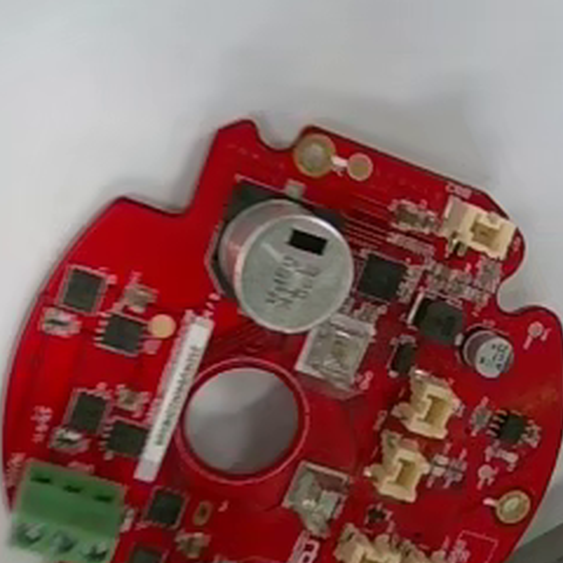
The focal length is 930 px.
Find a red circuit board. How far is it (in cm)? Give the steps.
Location: (470, 500)
Endpoints: (29, 319), (541, 495)
Size in the image = sqrt((541 - 29)**2 + (495 - 319)**2) = 541 px
True size ~ 9.0 cm
Depth = focal length * true size / size in the image = 930 * 9.0 / 541 = 15.5 cm
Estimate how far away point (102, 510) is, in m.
0.14
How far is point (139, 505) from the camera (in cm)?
14.9
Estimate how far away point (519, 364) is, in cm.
14.6
